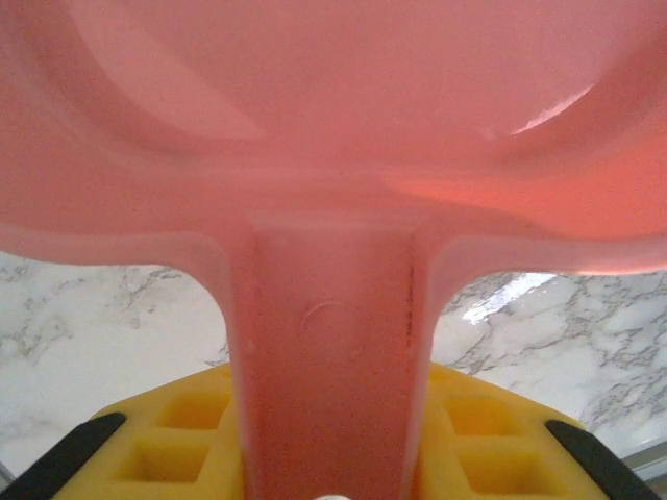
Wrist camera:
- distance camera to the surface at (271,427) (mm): 63
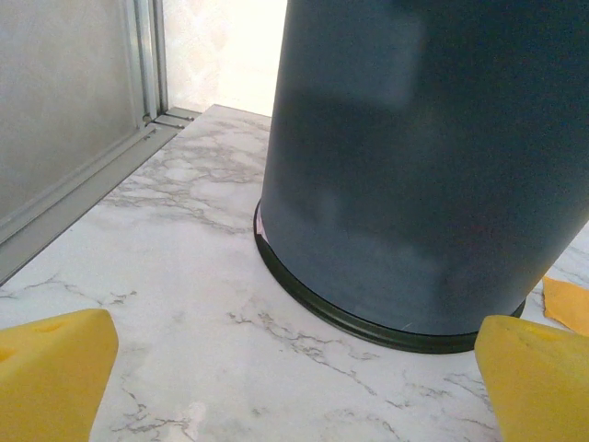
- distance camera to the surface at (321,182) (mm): 200
